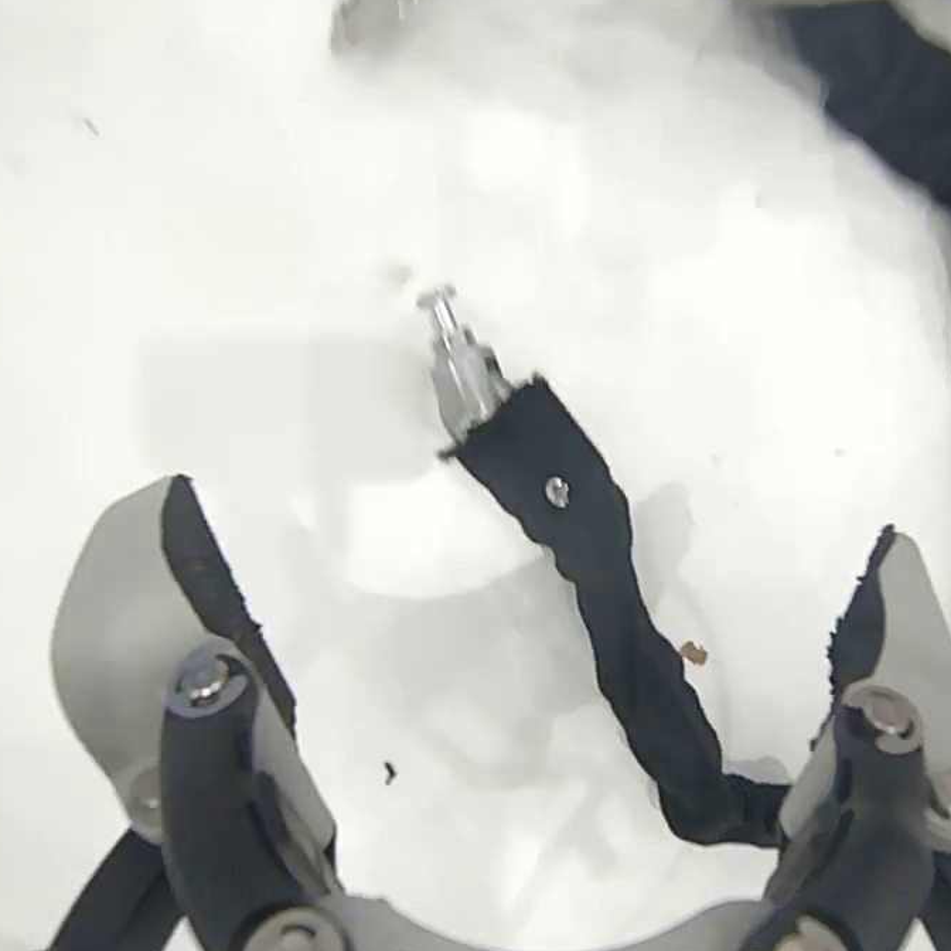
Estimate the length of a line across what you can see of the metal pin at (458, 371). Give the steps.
True span ≈ 3.6 cm
Edges: (417, 300), (487, 420)
Span in the image = √((487 - 417)² + (420 - 300)²) = 139 px
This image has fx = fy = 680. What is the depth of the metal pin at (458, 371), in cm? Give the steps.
Distance = focal length · true span / span in the image = 680 · 3.6 / 139 = 17.6 cm
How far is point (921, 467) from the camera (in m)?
0.210
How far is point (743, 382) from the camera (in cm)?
19.7
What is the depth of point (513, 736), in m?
0.193
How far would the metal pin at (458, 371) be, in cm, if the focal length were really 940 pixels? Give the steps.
Distance = focal length · true span / span in the image = 940 · 3.6 / 139 = 24.3 cm
